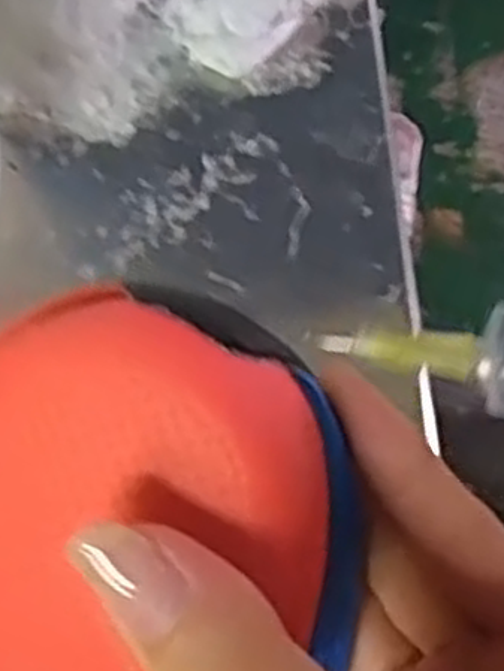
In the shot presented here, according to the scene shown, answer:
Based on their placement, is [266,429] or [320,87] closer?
[266,429]

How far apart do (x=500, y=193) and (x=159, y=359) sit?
1.017 meters

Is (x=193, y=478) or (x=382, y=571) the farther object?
(x=382, y=571)

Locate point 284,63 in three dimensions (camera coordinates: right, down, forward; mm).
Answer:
(11, -92, 348)

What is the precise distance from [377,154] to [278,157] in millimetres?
32

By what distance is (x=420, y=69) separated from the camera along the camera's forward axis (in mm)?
1188

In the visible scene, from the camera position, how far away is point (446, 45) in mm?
1195

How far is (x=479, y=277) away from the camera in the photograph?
3.527ft

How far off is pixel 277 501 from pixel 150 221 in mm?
185

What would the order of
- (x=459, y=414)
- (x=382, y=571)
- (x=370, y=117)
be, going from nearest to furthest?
(x=382, y=571) → (x=370, y=117) → (x=459, y=414)

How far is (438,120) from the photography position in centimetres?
116.6

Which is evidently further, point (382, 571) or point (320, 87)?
point (320, 87)

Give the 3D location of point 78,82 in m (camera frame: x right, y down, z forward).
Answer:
(-0.058, -0.084, 0.343)

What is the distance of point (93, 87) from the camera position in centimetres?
34.3

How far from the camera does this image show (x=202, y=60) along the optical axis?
343mm

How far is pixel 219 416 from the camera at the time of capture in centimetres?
15.7

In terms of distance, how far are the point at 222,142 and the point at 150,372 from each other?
0.627ft

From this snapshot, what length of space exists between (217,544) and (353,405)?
0.121 ft

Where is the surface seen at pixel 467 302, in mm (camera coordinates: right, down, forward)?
(222, -34, 1071)

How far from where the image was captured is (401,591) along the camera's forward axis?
0.632 ft

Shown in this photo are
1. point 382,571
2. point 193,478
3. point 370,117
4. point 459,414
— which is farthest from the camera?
point 459,414

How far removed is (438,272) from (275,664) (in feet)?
3.141

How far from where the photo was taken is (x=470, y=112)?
116.4cm
